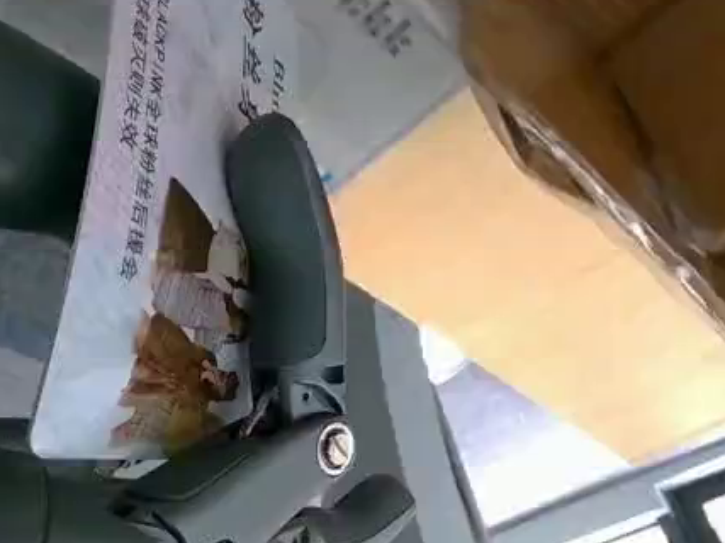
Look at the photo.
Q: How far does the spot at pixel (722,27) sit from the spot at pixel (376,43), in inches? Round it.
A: ~3 in.
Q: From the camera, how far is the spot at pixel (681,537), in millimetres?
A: ~3461 mm.
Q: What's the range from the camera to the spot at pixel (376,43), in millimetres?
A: ~184 mm.
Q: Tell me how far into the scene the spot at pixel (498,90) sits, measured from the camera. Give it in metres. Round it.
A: ~0.12 m.
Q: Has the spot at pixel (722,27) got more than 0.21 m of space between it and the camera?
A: Nope.
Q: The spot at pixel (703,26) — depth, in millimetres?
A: ~148 mm.
